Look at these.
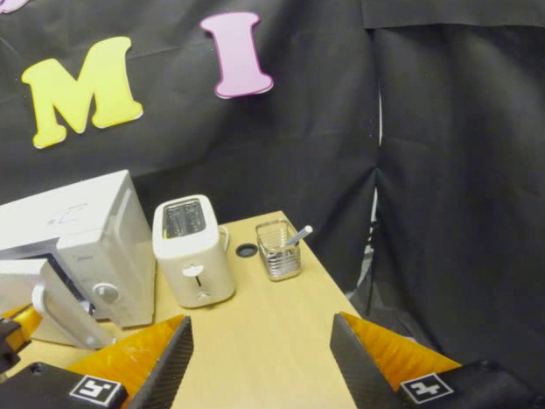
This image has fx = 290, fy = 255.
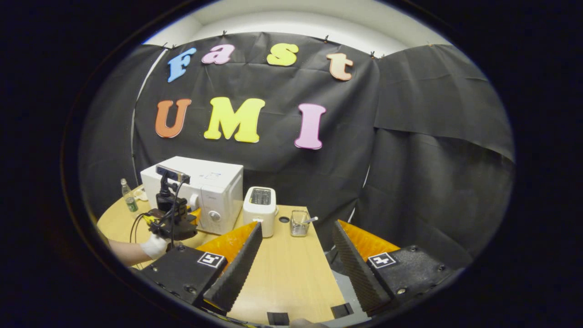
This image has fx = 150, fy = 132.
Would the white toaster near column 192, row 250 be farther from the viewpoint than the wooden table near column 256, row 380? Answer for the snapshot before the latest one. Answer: yes
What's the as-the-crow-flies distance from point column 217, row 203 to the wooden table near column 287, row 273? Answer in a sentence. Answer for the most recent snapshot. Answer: Going straight from point column 217, row 203 to the wooden table near column 287, row 273 covers 35.4 cm.
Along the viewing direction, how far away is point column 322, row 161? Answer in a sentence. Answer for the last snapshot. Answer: The distance between the camera and point column 322, row 161 comes out to 89.4 cm.
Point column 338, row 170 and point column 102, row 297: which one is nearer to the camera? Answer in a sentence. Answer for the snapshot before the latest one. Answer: From the camera's viewpoint, the closer of point column 338, row 170 and point column 102, row 297 is point column 102, row 297.
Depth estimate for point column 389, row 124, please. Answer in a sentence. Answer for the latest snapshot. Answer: As far as I can tell, point column 389, row 124 is 70.5 cm from the camera.
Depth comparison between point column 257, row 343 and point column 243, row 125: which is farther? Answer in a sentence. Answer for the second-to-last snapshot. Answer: Of point column 257, row 343 and point column 243, row 125, the one farther from the camera is point column 243, row 125.
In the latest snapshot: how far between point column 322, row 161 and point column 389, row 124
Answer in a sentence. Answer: A straight line from point column 322, row 161 to point column 389, row 124 would be 51.5 cm long.
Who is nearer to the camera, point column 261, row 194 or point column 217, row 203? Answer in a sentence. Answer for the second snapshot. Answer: From the camera's viewpoint, the closer of point column 261, row 194 and point column 217, row 203 is point column 217, row 203.
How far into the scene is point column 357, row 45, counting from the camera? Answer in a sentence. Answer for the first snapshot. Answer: Point column 357, row 45 lies at roughly 73.2 cm from the camera.
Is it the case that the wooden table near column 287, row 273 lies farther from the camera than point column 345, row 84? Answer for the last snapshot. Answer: no
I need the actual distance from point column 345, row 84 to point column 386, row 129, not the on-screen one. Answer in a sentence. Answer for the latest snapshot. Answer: The distance from point column 345, row 84 to point column 386, row 129 is 41.7 cm.
